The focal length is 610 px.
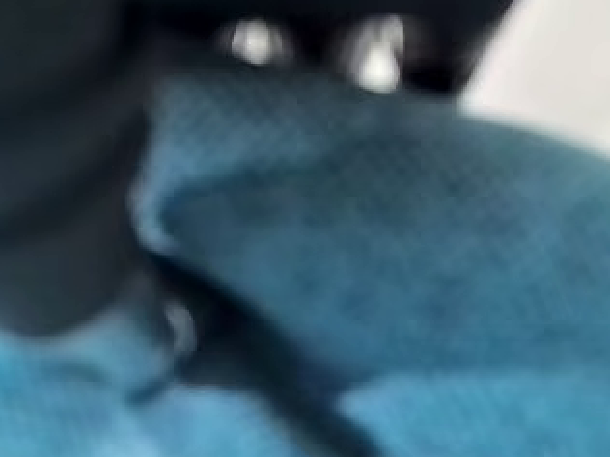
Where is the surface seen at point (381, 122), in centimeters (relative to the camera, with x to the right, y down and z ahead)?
(1.0, -1.4, 8.8)

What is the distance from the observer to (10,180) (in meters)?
0.060

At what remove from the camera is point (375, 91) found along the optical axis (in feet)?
0.290

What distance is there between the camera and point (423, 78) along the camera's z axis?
0.303 ft

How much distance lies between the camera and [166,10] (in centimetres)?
7.6

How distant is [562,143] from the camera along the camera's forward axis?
0.086 metres

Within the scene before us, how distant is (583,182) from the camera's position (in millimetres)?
85

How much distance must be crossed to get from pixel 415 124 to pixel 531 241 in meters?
0.022

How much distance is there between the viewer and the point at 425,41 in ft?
0.280

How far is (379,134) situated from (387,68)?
10 millimetres

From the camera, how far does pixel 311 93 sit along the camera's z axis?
88mm

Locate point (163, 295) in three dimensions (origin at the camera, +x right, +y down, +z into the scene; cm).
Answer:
(-2.0, 1.0, 8.8)

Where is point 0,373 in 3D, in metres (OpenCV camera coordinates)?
(-0.044, 0.021, 0.087)

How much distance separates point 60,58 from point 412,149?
47 millimetres

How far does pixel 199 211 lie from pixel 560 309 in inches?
2.02

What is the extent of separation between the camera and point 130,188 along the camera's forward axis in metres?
0.072
